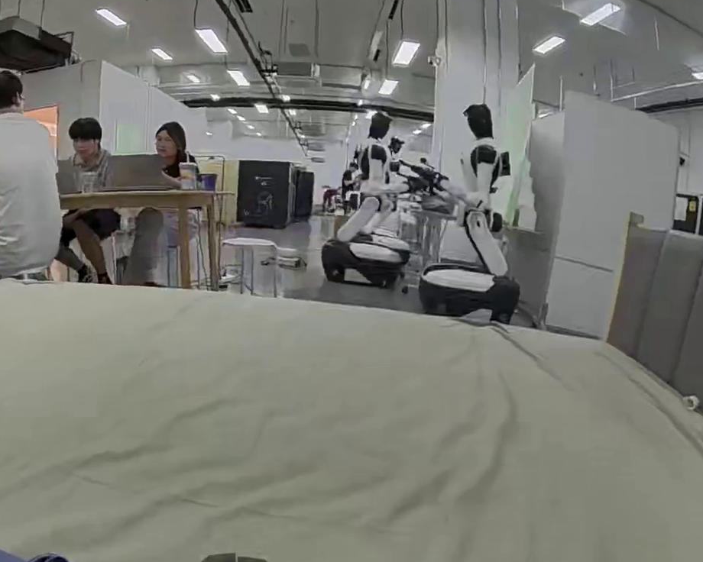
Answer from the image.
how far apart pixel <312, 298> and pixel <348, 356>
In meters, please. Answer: 2.579 m or so.
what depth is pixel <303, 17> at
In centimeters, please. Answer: Around 724.6 cm.
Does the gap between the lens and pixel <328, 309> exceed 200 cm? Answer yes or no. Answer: no
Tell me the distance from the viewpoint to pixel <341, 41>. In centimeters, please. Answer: Estimated at 764.7 cm.
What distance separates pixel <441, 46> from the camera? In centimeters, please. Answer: Depth: 567.8 cm.
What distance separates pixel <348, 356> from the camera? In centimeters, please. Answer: Around 75.4 cm.
